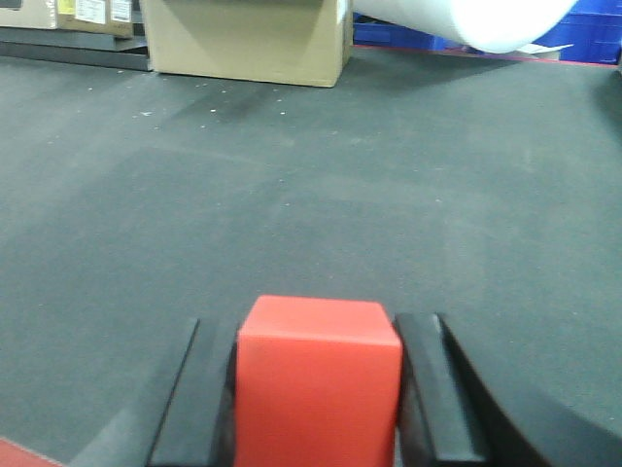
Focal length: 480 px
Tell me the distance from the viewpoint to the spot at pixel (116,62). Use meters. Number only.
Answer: 1.199
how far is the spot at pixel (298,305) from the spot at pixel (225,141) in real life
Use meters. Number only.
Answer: 0.793
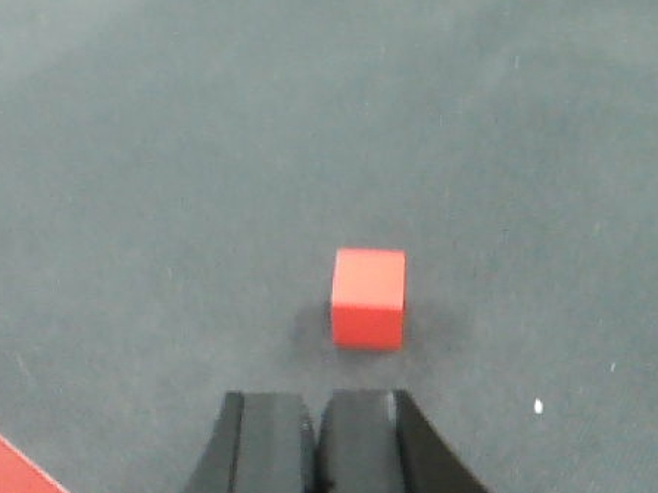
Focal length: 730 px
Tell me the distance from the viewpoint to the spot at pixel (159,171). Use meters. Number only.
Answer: 0.472
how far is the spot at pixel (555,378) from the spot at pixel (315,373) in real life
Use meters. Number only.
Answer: 0.116
